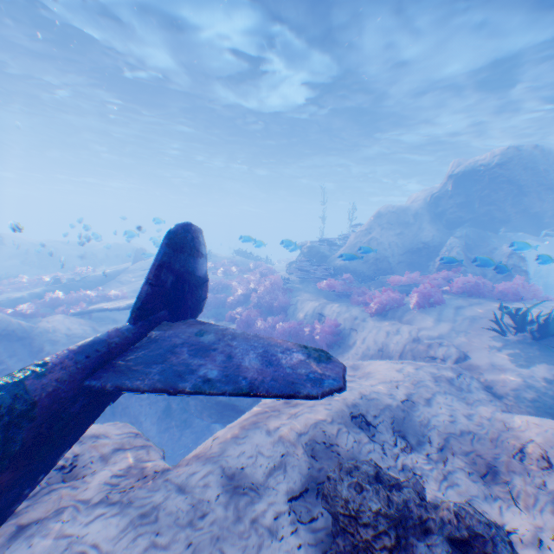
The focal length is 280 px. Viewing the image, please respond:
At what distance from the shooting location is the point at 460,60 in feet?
43.1

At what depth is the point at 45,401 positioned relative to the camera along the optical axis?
7.47 feet

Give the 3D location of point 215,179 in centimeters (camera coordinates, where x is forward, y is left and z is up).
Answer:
(3941, 868, 1385)

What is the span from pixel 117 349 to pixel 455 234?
15756 millimetres

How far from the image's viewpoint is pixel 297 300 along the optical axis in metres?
12.9

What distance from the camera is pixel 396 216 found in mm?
15258

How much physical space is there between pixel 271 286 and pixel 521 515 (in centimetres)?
1114

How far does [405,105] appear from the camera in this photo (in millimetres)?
17281

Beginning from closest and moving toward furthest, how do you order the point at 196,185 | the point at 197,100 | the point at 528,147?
the point at 528,147
the point at 197,100
the point at 196,185

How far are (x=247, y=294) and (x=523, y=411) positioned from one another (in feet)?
36.9

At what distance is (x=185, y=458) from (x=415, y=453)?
129 inches

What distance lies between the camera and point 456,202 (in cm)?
1452

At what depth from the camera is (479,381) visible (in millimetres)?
6238

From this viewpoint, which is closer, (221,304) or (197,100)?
(221,304)

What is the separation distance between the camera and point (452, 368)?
244 inches

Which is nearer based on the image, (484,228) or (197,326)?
(197,326)

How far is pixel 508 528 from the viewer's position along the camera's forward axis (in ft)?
10.5

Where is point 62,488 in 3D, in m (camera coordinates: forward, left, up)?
(2.70, 2.09, -2.07)

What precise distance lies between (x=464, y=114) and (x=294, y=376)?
2246 centimetres

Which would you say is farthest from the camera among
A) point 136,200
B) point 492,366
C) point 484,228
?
point 136,200

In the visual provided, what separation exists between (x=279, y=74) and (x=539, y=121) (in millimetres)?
17590

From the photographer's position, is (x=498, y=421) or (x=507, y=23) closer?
(x=498, y=421)

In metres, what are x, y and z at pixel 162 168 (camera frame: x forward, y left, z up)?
(35.12, 14.54, 13.78)
